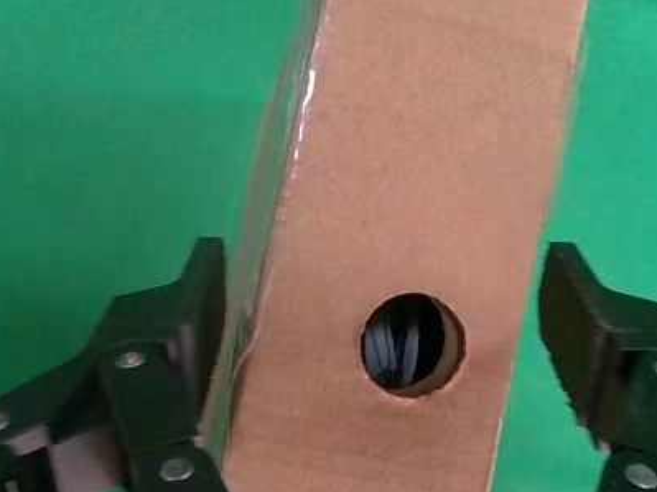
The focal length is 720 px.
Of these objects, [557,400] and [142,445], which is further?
[557,400]

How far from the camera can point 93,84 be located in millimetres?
379

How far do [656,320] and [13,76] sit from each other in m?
0.349

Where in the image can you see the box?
(414, 219)

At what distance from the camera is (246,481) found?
5.57 inches

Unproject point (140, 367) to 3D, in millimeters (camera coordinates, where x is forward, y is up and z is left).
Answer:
(113, -19, 29)

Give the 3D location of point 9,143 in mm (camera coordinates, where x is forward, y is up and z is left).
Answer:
(376, 53, 166)

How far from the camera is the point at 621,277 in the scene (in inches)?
15.71

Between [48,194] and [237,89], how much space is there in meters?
0.113

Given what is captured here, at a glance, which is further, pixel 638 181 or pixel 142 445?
pixel 638 181

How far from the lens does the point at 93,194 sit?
378mm

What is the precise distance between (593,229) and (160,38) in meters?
0.259

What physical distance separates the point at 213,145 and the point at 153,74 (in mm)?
49

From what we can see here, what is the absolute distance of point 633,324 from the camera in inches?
5.03

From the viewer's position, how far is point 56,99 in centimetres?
37.8

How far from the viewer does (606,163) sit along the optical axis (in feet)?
1.313

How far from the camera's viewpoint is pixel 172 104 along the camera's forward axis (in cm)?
38.2
